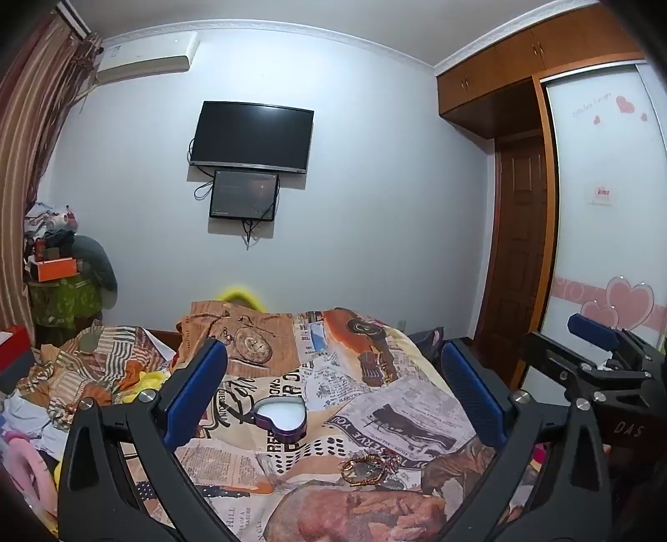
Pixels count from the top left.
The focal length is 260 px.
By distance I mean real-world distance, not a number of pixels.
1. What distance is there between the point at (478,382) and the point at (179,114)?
6.2 ft
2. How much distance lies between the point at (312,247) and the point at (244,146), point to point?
2.5 ft
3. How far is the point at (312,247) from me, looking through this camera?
5.4 ft
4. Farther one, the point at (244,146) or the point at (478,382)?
the point at (244,146)
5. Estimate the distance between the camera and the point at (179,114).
4.0 ft
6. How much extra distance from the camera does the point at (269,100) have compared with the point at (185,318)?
2.3 ft
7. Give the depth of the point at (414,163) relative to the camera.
5.8 ft
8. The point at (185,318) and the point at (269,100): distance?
4.8 ft
